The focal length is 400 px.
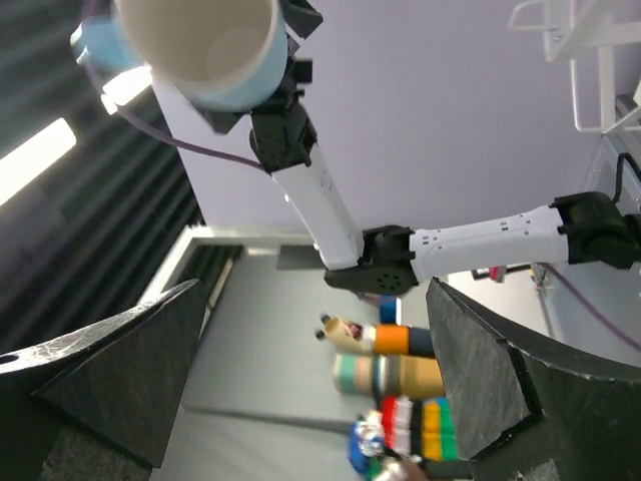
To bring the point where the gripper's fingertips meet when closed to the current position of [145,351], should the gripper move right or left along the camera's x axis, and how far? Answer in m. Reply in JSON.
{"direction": "left", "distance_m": 0.042}

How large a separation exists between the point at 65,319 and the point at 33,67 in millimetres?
1319

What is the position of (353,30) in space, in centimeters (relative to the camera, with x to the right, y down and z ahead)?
(4.2, -34.8, 65.5)

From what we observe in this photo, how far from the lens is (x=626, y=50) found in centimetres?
58.2

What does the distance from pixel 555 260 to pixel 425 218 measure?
41.8cm

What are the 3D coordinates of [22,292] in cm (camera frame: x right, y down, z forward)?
(-148.0, 26.0, 188.4)

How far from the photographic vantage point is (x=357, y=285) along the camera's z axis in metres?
0.586

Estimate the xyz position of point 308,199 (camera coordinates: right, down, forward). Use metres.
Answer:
(-0.024, -0.049, 0.504)

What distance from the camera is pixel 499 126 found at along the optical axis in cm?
72.5

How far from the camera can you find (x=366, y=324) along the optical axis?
314.7cm

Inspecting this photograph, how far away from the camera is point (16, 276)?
6.097 feet

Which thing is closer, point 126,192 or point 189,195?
point 126,192

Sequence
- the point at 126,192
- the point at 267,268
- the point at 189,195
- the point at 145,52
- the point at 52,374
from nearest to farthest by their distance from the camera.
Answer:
the point at 52,374 < the point at 145,52 < the point at 126,192 < the point at 189,195 < the point at 267,268

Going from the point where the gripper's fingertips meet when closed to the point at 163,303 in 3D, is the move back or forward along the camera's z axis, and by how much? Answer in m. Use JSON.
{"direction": "back", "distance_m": 0.035}

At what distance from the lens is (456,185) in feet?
2.715

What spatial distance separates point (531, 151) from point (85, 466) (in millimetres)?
827

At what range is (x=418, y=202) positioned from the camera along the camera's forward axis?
34.47 inches

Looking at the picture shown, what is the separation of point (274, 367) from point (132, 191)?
5.491 feet

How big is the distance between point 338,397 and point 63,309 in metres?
1.826

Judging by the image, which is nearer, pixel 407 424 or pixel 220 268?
pixel 407 424

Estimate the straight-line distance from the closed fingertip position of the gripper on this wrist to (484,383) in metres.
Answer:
0.072

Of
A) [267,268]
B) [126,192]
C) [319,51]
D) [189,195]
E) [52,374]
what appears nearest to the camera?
[52,374]

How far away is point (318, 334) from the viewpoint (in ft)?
10.230

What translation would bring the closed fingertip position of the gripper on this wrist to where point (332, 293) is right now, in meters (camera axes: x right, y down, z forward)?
(0.039, 0.458, 3.288)

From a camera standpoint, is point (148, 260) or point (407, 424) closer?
point (407, 424)

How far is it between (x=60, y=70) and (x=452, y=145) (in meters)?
2.326

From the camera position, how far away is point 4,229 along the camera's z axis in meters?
1.805
